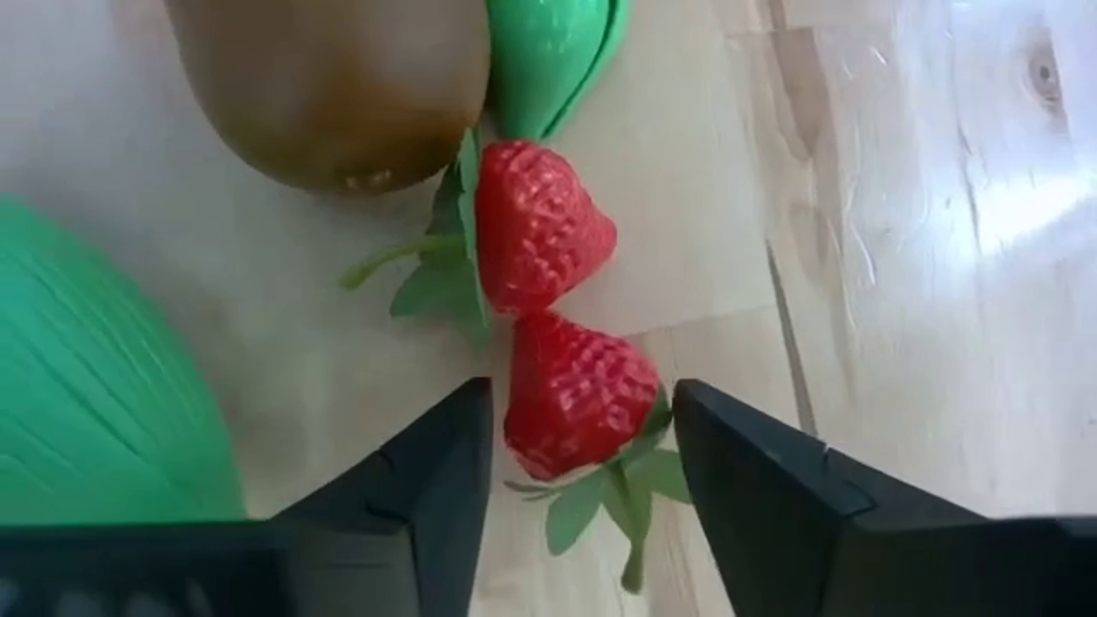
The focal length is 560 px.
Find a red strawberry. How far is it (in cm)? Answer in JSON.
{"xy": [580, 408], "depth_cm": 9.7}
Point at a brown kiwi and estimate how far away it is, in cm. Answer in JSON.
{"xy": [335, 77], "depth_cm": 7.9}
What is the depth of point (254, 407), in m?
0.113
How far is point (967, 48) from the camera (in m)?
0.137
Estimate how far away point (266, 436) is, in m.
0.112
